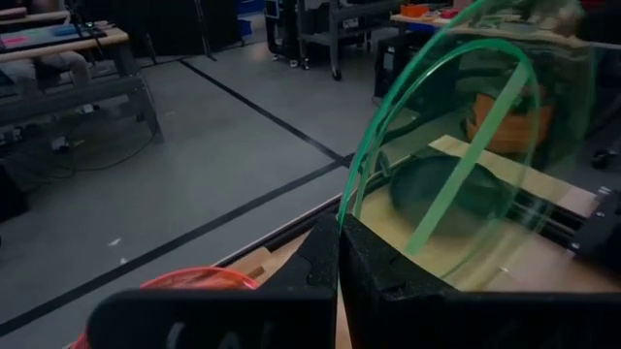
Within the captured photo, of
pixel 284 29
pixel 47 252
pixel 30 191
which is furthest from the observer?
pixel 284 29

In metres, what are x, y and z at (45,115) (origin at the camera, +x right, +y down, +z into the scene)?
(-2.204, -0.514, 2.559)

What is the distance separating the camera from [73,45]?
229.5 cm

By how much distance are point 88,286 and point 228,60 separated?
12.762ft

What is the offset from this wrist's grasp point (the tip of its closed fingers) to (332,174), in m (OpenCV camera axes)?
(0.122, -0.047, 2.017)

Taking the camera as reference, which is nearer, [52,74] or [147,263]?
[147,263]

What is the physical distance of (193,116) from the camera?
2967 mm

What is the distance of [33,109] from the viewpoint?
2426 mm

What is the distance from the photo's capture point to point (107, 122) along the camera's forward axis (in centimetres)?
291.9

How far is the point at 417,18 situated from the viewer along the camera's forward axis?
3148mm

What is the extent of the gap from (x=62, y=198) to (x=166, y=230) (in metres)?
0.845

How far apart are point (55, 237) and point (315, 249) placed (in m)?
2.172

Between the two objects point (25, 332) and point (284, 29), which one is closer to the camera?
point (25, 332)

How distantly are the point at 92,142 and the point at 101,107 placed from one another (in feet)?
2.777

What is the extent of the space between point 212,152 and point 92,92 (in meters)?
1.254

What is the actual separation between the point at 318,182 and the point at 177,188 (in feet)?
3.030

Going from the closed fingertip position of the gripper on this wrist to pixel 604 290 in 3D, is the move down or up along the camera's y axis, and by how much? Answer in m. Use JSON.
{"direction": "down", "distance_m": 0.140}

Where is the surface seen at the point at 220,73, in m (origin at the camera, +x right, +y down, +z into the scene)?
(-1.217, -1.390, 4.146)

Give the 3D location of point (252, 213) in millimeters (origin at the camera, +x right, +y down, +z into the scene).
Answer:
(-347, 206, 1824)

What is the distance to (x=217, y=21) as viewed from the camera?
16.111 ft

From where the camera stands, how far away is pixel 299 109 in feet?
10.048

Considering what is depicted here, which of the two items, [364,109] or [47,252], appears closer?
[47,252]

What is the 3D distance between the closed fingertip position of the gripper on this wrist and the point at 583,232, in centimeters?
55.5

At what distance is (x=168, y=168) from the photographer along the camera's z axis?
2243 mm

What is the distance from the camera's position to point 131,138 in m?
2.645

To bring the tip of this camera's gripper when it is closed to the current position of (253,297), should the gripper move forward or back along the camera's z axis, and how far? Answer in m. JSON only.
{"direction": "back", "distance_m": 0.075}

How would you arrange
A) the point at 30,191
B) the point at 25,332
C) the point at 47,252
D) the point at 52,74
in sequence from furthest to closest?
the point at 52,74, the point at 30,191, the point at 47,252, the point at 25,332
